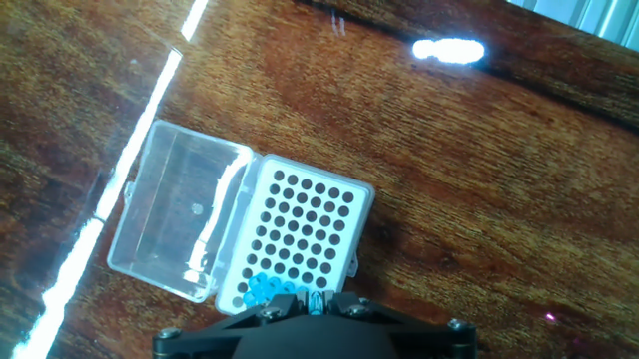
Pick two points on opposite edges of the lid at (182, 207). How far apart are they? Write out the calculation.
True size ≈ 13.3 cm
Opposite edges: (158, 286), (206, 135)
Size in the image = √((206 − 158)² + (286 − 135)²) = 158 px
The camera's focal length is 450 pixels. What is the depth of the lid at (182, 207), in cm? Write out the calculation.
Distance from the camera = focal length × true size ÷ size in the image = 450 × 13.3 ÷ 158 = 37.9 cm
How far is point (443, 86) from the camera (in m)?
0.38
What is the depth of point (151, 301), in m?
0.38
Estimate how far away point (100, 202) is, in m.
0.39
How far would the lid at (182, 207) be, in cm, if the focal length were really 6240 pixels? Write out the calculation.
Distance from the camera = focal length × true size ÷ size in the image = 6240 × 13.3 ÷ 158 = 525.3 cm
